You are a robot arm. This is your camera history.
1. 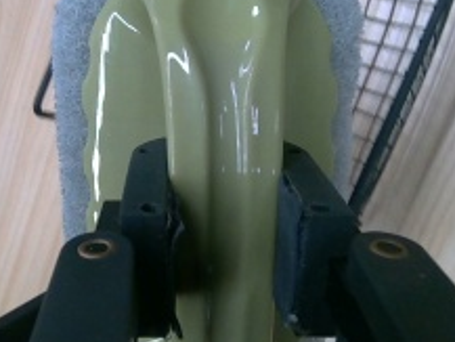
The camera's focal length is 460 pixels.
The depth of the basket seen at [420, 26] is 0.255 metres.
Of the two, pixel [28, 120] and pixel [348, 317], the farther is pixel [28, 120].
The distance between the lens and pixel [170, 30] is 0.085 metres.
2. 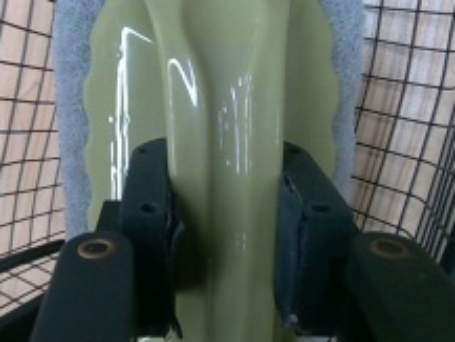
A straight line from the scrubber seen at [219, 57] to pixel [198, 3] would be 0.011 metres long.
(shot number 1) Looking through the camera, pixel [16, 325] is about 0.063 metres away.
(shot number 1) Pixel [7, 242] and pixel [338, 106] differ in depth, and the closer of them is pixel [338, 106].
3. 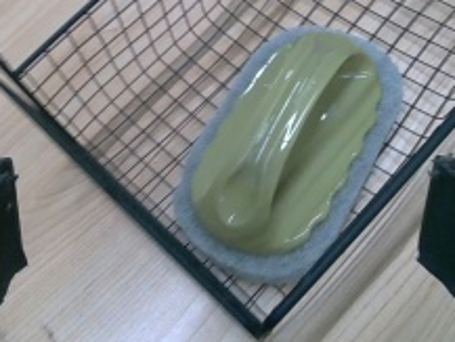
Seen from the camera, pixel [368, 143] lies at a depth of 0.226 metres.
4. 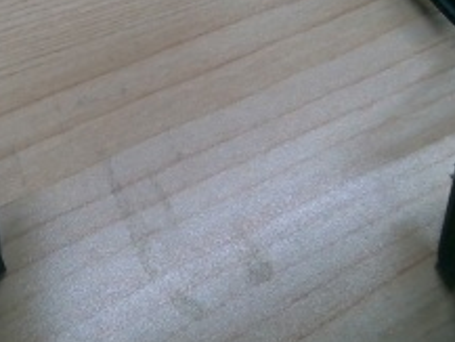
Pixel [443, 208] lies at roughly 0.108 metres from the camera.
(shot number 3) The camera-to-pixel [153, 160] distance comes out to 0.250 metres.
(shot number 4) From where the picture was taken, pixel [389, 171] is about 0.111 metres away.
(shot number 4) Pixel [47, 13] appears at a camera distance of 0.120 metres.
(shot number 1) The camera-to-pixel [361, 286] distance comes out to 0.069 metres.
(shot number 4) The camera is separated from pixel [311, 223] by 0.103 metres.
